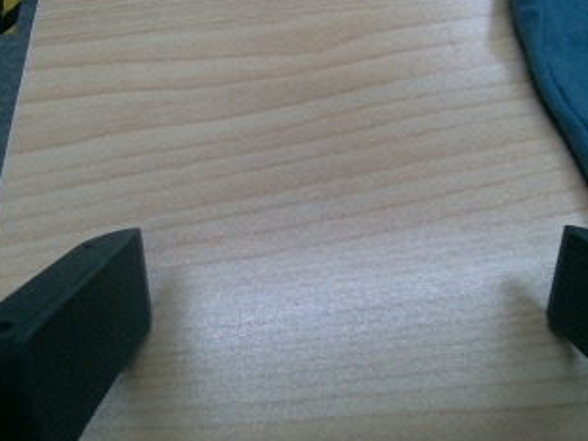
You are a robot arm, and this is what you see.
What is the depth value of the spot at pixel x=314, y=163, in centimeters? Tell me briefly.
About 11.7 centimeters.
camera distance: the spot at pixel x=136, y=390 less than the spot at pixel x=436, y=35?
Yes
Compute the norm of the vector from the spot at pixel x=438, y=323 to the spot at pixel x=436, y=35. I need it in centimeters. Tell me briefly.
9.6 centimeters or so.
